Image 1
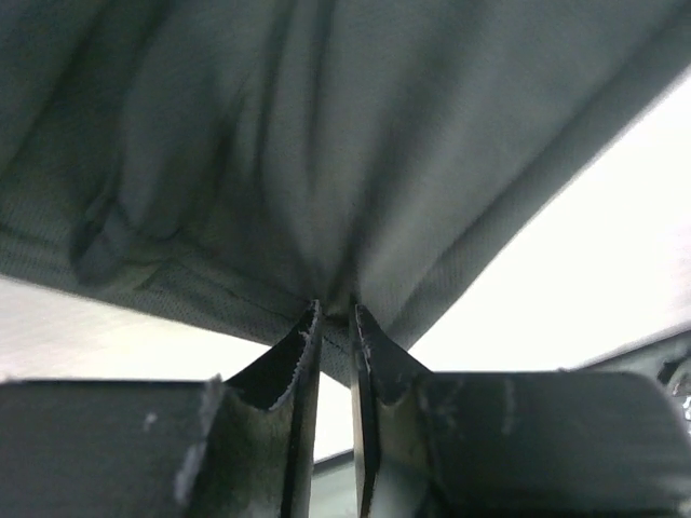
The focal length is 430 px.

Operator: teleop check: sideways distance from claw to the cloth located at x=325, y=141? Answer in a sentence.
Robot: It's 0.2 centimeters left.
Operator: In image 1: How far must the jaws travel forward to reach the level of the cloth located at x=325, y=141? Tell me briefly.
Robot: Estimated 2.0 centimeters.
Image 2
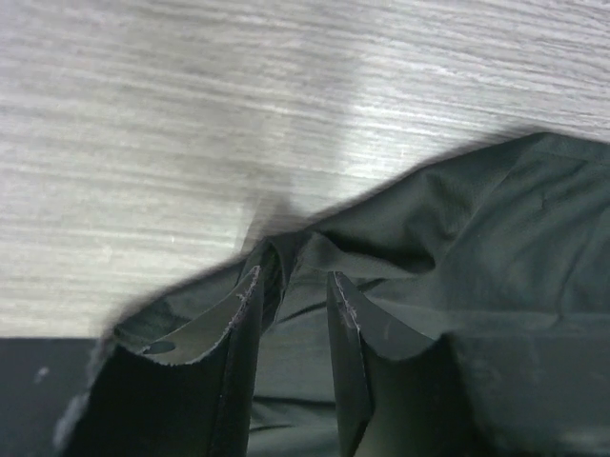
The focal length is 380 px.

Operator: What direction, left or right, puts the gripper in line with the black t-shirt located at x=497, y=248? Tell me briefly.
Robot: Hmm, right.
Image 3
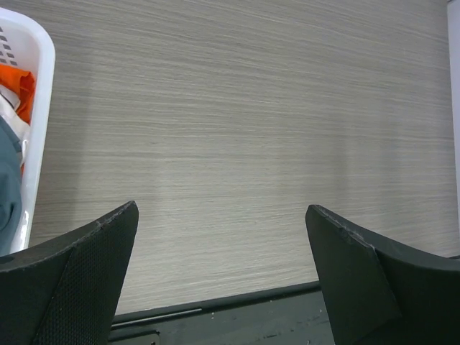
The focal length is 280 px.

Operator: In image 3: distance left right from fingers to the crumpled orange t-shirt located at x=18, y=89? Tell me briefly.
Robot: About 24.1 centimeters left.
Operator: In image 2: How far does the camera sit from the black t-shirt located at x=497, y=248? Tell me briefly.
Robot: Depth: 20.3 centimeters.
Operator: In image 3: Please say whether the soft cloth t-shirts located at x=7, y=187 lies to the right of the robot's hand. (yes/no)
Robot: no
